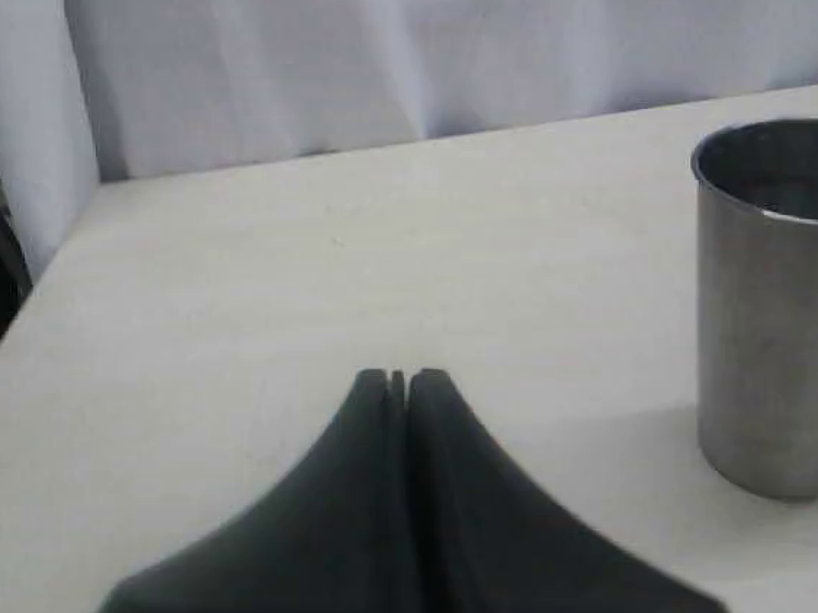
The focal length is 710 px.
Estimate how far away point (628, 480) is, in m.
0.328
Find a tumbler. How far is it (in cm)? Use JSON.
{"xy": [786, 310], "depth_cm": 25.5}
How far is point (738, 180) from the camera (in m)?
0.307
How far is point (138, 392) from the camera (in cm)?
42.3
